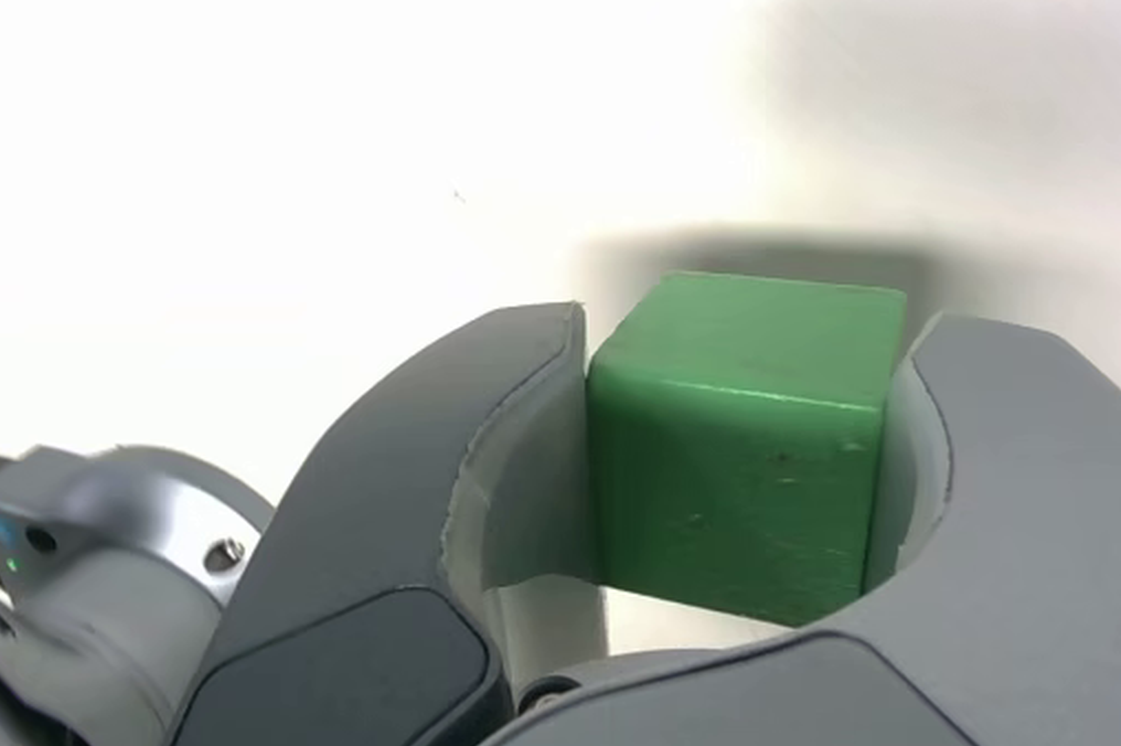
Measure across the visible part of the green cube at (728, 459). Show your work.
Actual size ≈ 4.9 cm
Endpoints: (706, 607), (756, 280)
Apparent size = √((756 - 706)² + (607 - 280)²) = 331 px
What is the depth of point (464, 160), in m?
0.199
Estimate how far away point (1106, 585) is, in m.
0.064
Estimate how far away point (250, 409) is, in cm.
25.7
